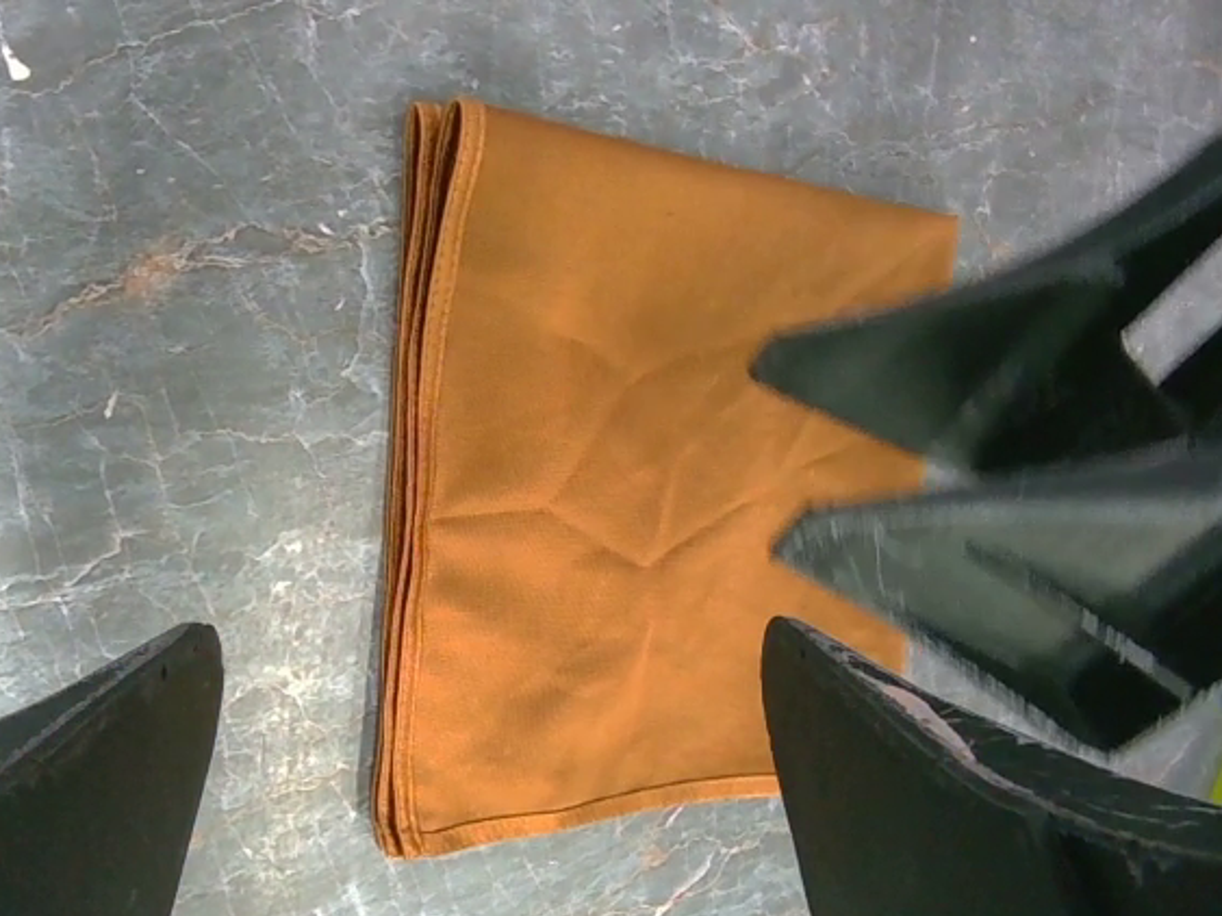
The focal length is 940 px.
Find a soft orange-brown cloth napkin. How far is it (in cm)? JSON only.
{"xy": [602, 476], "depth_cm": 33.3}
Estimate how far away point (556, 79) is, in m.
0.300
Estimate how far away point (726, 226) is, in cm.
34.0
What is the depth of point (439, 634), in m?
0.313
